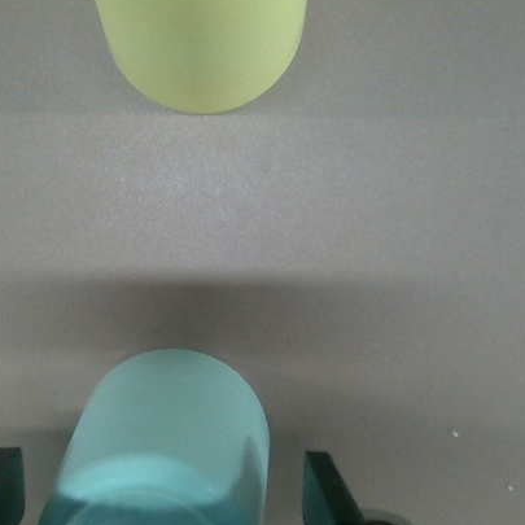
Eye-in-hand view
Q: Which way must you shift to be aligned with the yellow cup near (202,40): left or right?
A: right
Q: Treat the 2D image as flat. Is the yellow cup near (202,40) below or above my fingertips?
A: above
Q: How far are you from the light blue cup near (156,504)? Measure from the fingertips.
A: 5.0cm
